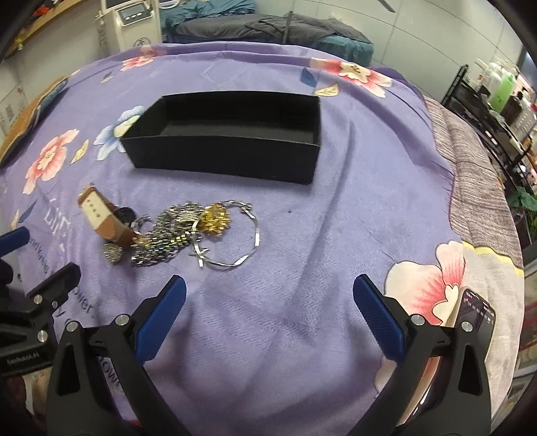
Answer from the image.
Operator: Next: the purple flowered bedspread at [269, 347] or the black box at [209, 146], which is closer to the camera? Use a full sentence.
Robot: Between the black box at [209, 146] and the purple flowered bedspread at [269, 347], the nearer to the camera turns out to be the purple flowered bedspread.
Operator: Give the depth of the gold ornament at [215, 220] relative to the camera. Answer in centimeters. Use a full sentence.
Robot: The gold ornament at [215, 220] has a depth from the camera of 14.9 centimeters.
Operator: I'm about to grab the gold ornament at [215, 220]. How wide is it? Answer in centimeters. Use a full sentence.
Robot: The real-world width of the gold ornament at [215, 220] is close to 2.3 centimeters.
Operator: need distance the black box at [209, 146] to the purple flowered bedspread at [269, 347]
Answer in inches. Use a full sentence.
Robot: In the real scene, the black box at [209, 146] and the purple flowered bedspread at [269, 347] are separated by 6.0 inches, point to point.
